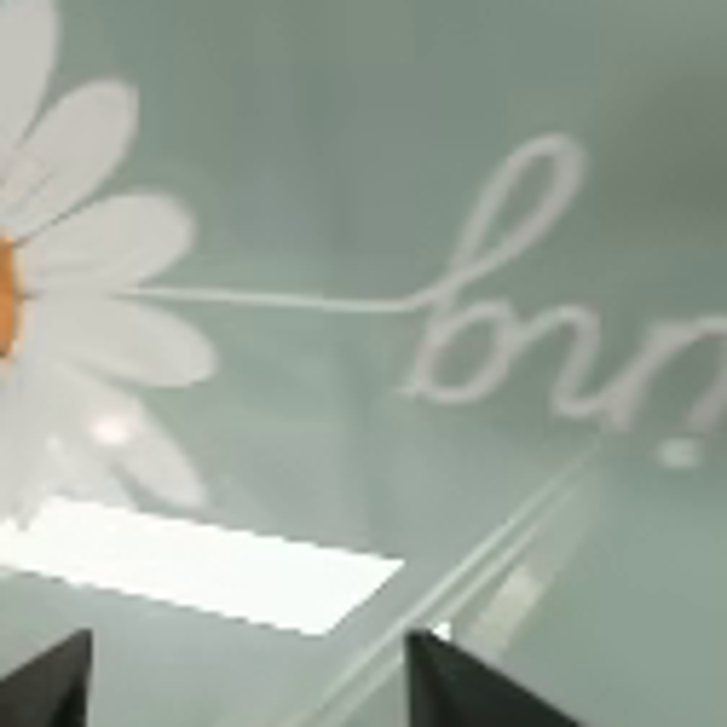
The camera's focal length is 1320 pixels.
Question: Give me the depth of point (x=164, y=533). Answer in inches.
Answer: Depth: 9.4 inches.

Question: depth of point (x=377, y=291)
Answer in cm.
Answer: It's 19.4 centimeters away.

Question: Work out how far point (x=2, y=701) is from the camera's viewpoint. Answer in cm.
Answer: 16.0 centimeters.

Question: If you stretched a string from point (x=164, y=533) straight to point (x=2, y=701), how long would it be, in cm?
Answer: 8.1 centimeters

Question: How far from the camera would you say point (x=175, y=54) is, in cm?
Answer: It's about 19.8 centimeters away.

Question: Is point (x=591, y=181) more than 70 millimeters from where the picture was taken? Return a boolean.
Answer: True

